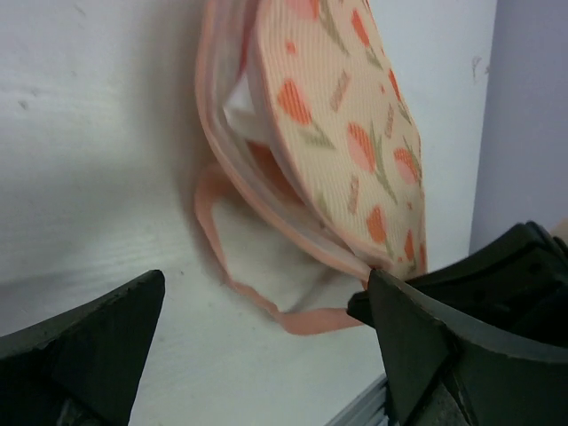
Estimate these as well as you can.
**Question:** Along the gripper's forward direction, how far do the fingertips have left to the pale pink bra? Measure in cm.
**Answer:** 6.3 centimetres

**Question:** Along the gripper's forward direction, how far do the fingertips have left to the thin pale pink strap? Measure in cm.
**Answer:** 7.6 centimetres

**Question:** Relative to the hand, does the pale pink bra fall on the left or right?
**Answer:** right

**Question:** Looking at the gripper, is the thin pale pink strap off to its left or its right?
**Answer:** left

